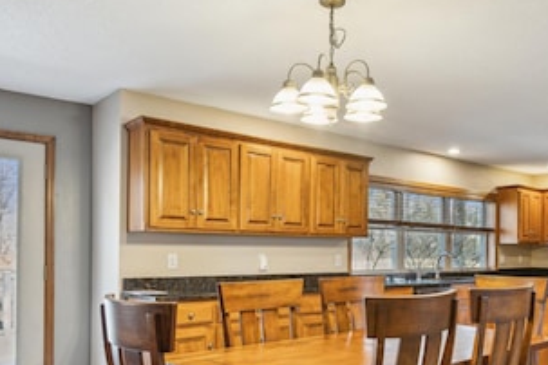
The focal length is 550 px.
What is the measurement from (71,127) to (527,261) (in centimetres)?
611

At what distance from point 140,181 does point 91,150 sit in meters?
0.92

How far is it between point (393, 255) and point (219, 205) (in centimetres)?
246

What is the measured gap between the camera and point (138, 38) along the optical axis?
11.0ft

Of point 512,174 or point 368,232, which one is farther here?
point 512,174

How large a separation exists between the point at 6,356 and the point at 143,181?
1.74m

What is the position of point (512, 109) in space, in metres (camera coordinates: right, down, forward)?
(1.96, -0.60, 4.36)

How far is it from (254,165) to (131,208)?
1.00m

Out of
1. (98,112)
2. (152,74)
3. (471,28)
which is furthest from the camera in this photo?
(98,112)

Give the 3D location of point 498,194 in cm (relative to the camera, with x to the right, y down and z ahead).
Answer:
(301, 15, 705)

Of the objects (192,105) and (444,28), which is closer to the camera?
(444,28)

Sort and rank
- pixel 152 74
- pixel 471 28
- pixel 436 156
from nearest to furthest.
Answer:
1. pixel 471 28
2. pixel 152 74
3. pixel 436 156

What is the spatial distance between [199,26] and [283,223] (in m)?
2.00

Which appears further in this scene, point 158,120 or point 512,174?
point 512,174

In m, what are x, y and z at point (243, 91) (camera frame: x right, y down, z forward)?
(-0.20, -0.65, 4.24)

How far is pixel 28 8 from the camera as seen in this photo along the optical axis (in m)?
3.04

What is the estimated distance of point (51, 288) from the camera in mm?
4537

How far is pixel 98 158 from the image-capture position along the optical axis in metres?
4.72

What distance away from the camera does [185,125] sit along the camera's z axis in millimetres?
4262

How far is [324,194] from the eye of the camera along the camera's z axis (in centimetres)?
497

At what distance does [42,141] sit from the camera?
465 centimetres

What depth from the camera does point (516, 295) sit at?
2.15 meters

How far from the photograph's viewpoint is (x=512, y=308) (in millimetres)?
2150
